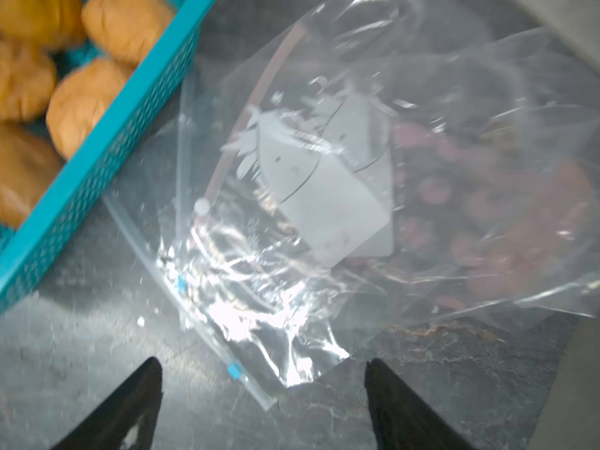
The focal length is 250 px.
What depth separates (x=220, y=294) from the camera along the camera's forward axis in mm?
250

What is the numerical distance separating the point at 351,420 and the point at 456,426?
270 millimetres

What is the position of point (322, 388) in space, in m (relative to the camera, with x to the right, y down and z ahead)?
(0.022, 0.167, 0.280)

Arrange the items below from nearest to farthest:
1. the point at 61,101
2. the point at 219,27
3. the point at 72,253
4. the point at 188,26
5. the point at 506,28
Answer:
the point at 188,26, the point at 61,101, the point at 72,253, the point at 219,27, the point at 506,28

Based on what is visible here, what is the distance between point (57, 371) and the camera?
209 mm

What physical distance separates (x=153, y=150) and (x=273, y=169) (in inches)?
4.81

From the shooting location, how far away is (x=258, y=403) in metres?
0.26

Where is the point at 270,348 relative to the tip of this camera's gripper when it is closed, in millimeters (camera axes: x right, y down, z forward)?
(-21, 72, 171)

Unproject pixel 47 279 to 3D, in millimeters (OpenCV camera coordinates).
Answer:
(-239, 48, 208)

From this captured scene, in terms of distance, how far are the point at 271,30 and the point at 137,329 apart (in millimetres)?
323

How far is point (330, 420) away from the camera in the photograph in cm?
28.2

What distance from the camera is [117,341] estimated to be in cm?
22.4

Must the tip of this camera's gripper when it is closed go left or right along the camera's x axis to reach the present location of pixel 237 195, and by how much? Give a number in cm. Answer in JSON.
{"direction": "left", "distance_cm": 5.4}

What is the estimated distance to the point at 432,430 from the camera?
2.85 inches

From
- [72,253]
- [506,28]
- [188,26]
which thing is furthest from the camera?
[506,28]

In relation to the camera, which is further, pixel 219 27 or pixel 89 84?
pixel 219 27

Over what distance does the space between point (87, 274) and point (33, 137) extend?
120mm

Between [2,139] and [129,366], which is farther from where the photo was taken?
[129,366]

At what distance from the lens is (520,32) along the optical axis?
0.37m

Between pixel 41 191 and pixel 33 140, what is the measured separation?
42 mm

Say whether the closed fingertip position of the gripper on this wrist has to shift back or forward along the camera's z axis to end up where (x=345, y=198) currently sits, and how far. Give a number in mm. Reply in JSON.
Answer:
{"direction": "forward", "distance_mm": 156}

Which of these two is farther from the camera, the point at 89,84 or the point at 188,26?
the point at 89,84

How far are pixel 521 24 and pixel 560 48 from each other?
67 millimetres

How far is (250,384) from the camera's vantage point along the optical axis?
0.26 meters

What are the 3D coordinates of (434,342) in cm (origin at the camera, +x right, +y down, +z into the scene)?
(15.5, 13.0, 31.9)

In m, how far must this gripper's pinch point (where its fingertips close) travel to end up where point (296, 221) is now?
0.17

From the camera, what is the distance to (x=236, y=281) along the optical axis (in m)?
0.25
